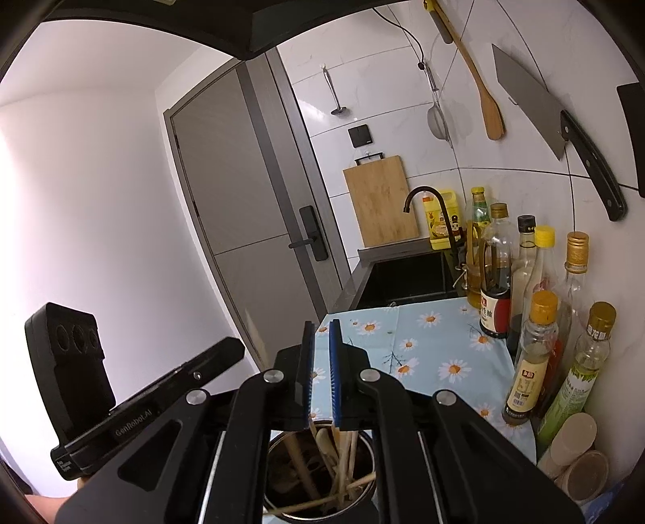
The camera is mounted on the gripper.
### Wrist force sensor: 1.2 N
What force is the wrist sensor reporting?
1.2 N

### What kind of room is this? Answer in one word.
Kitchen

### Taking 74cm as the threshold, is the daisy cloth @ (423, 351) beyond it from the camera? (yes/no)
No.

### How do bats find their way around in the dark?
Most bats use echolocation, making high-pitched calls and listening for the echoes.

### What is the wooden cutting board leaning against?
The tiled wall

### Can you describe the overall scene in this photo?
A gripper with two dark jaws reaches into a kitchen corner, where glass bottles stand along a wall of white tiles. Utensils and knives hang on the wall, and a grey door is closed on the left.

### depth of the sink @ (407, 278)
Around 102.1cm.

